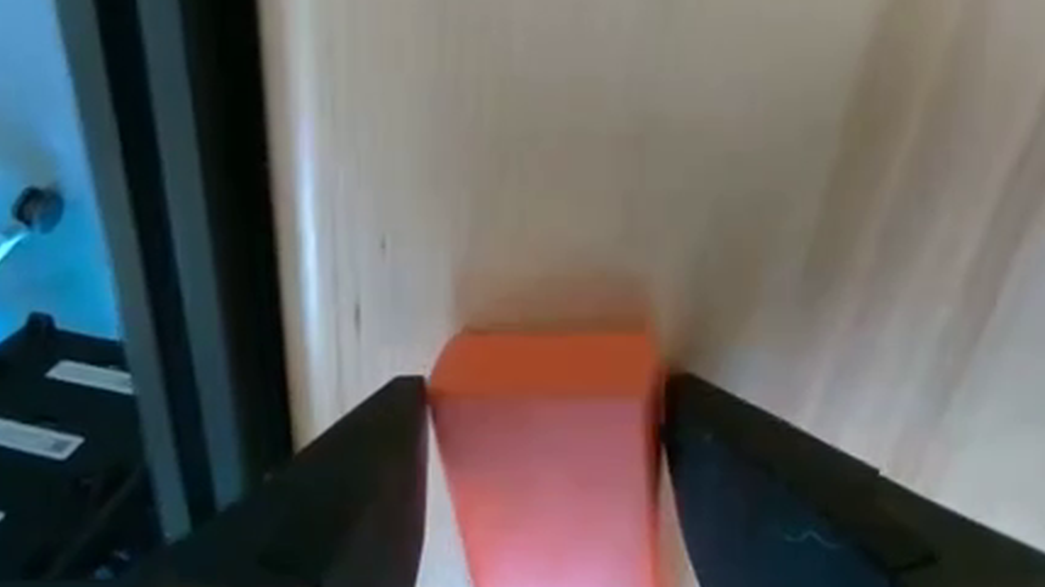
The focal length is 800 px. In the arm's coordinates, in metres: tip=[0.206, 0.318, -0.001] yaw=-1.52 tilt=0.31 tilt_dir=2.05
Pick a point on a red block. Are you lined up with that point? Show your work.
Red block: pixel (541, 478)
Spot straight below the gripper: (562, 413)
Error right in the picture ≈ 0.000 m
Error up in the picture ≈ -0.006 m
Picture right, in the arm's axes = (cos(yaw), sin(yaw)) = (cos(-1.52), sin(-1.52)) = (0.051, -0.999)
Picture up, in the arm's axes = (-sin(yaw), cos(yaw)) = (0.999, 0.051)
Move = error right * picture right + error up * picture up = 0.000 * (0.051, -0.999) + (-0.006) * (0.999, 0.051) = (-0.006, 0.000) m
Target = tip + move = (0.206, 0.318) + (-0.006, 0.000) = (0.200, 0.318) m
Length of the move = sqrt((-0.006)^2 + 0.000^2) = 0.006 m
Lined up (within 0.02 m)? 0.006 < 0.02, so yes
